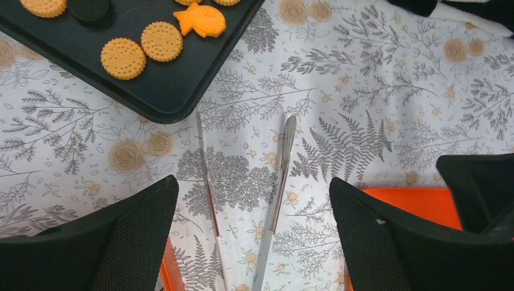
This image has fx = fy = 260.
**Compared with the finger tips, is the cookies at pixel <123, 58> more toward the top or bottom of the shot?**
Top

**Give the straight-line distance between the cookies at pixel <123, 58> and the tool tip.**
About 25.1 centimeters

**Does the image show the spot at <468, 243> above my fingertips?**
No

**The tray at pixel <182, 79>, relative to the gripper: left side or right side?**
Left

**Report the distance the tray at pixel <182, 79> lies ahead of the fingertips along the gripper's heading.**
About 19.1 centimeters

